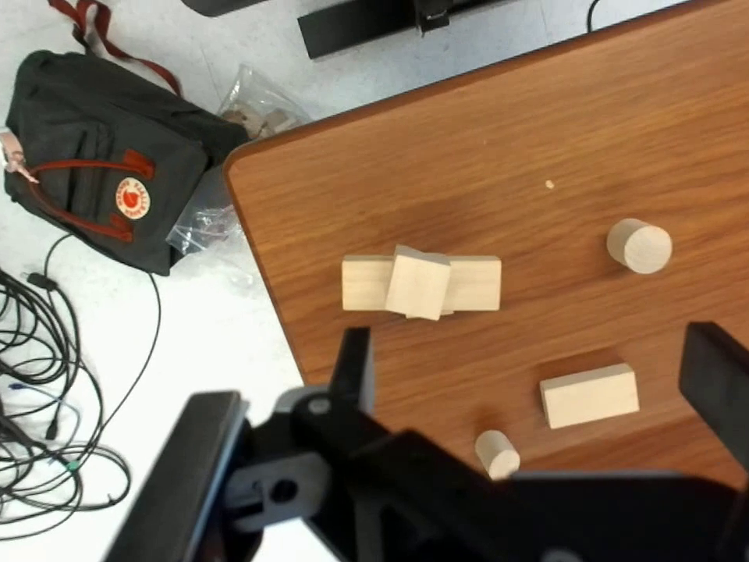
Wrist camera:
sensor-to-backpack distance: 86.8 centimeters
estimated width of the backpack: 29.5 centimeters
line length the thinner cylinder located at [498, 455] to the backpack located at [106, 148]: 79.0 centimeters
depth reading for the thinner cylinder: 38.7 centimeters
